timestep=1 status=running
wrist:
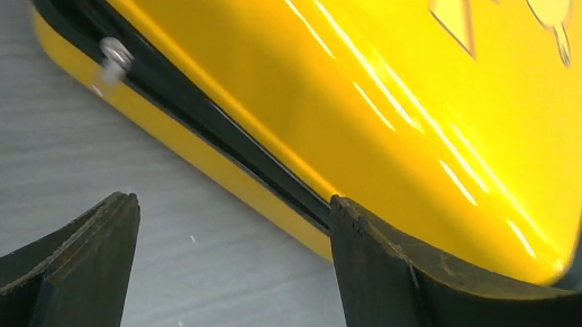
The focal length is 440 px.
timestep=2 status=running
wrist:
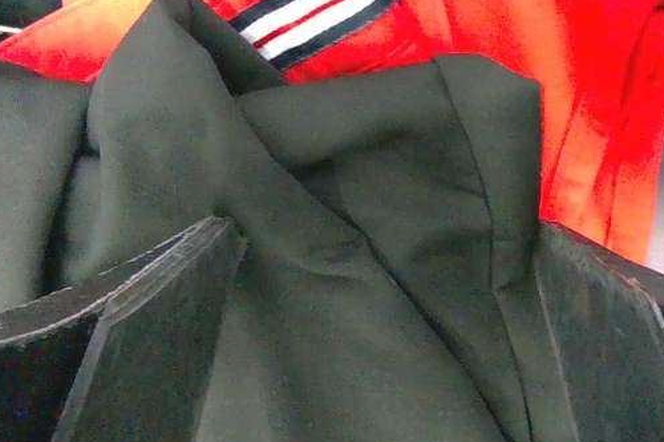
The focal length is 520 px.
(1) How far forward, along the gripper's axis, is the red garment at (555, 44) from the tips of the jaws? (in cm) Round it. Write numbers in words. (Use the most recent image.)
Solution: five centimetres
